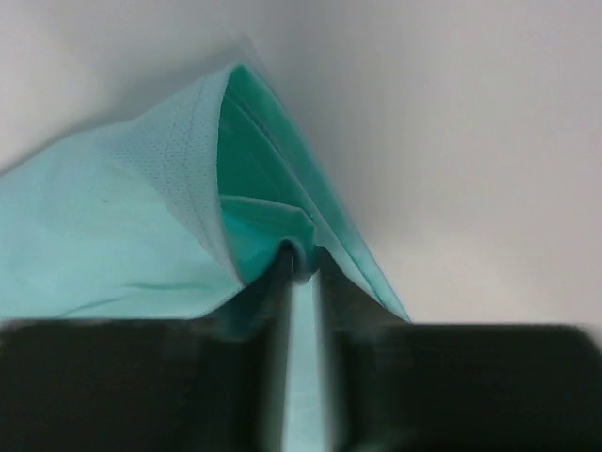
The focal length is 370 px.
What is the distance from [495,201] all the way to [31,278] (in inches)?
9.70

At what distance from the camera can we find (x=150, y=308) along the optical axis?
0.204 m

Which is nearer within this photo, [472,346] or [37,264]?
[472,346]

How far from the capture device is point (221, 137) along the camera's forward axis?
133 millimetres

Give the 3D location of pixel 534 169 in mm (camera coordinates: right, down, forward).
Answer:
(78, -20, 123)

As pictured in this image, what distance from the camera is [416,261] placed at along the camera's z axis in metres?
0.158

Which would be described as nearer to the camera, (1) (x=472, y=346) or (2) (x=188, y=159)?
(1) (x=472, y=346)

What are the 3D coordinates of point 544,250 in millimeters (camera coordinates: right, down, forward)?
(94, 9, 143)

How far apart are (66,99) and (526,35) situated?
0.508 ft

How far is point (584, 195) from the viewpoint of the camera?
0.413 ft

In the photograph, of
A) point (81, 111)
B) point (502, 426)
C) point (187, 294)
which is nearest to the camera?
point (502, 426)

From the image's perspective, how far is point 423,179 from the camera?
0.435ft

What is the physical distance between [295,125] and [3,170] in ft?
0.459

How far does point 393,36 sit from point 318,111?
0.106 feet

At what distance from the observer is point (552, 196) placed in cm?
12.8

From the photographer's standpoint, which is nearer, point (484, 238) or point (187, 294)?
point (484, 238)

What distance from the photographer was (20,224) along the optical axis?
6.90 inches

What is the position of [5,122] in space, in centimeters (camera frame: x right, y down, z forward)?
(-12.3, -4.3, 14.9)

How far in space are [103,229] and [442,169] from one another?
147 mm

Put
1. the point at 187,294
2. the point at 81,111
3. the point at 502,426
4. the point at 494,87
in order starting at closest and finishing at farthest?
the point at 502,426 → the point at 494,87 → the point at 81,111 → the point at 187,294

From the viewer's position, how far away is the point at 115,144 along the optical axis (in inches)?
5.21

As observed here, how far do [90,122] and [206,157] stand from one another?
0.057m

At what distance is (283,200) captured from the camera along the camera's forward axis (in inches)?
5.61
